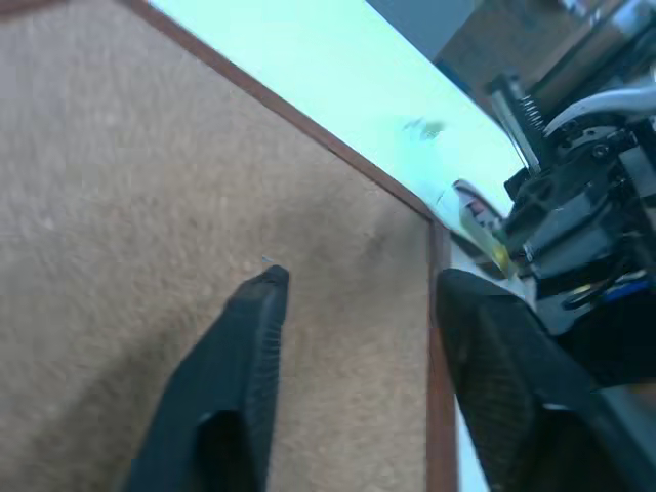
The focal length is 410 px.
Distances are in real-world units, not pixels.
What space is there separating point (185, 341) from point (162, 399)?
9.0 cm

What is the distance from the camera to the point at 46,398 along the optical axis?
113mm

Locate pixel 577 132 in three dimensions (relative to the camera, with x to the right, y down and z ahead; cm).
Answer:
(12.4, -5.8, 20.0)

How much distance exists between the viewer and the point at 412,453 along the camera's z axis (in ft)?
0.58

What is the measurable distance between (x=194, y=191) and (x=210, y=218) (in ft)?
0.06

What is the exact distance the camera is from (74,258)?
14.1 centimetres

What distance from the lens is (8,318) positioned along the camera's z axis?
4.68 inches

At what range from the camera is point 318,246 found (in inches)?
8.69

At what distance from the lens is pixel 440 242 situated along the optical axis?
0.30m

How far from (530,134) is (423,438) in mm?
164

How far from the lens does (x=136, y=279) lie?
150mm

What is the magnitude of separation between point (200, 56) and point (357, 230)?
153mm

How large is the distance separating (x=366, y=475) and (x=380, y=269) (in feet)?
0.38

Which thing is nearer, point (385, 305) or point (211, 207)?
point (211, 207)

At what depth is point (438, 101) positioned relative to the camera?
509 mm

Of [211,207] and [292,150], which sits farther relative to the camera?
[292,150]

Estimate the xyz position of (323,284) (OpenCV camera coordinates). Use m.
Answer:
(-0.003, 0.019, 0.206)

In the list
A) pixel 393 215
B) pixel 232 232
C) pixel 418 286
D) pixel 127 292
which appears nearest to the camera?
pixel 127 292

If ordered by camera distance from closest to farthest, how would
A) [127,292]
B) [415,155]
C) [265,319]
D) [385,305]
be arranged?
[265,319]
[127,292]
[385,305]
[415,155]

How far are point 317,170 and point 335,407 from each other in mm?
151

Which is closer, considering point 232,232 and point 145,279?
point 145,279

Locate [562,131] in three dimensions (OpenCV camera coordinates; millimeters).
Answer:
(119, -60, 204)

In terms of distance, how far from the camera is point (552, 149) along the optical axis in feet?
0.68
